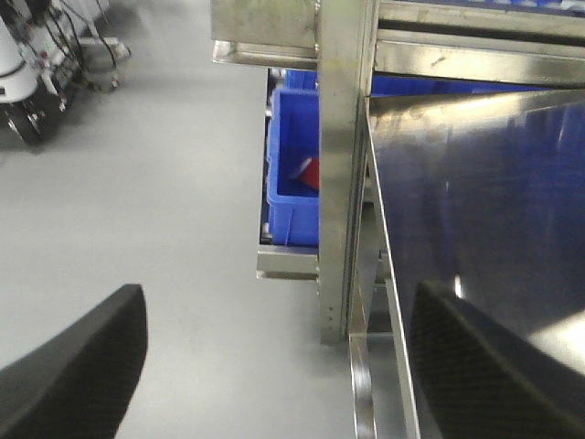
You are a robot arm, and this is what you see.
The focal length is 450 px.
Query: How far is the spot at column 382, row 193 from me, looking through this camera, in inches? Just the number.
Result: 18.0
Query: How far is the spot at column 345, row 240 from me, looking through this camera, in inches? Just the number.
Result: 29.1
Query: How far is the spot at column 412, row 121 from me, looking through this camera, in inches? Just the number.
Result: 20.8
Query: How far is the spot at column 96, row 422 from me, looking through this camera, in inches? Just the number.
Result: 3.0
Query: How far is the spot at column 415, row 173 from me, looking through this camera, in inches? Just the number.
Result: 18.6
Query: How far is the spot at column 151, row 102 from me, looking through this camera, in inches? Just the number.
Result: 74.3
